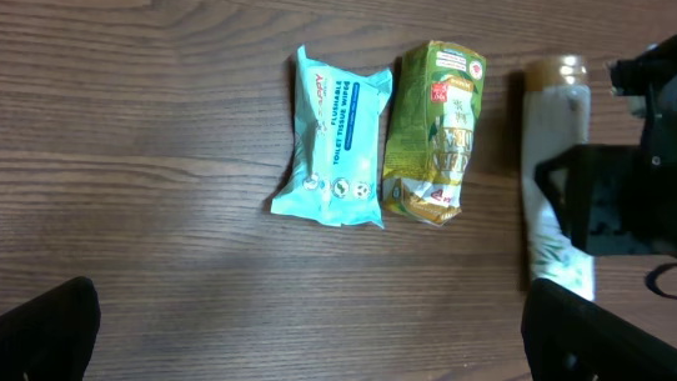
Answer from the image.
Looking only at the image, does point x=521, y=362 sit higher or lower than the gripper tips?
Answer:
lower
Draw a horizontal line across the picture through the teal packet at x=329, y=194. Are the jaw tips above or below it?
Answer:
below
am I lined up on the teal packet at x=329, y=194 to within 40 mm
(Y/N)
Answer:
N
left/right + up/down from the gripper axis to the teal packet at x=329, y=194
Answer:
right 0.7 in / down 3.0 in
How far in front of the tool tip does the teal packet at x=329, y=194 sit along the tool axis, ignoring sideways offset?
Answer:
6.8 in
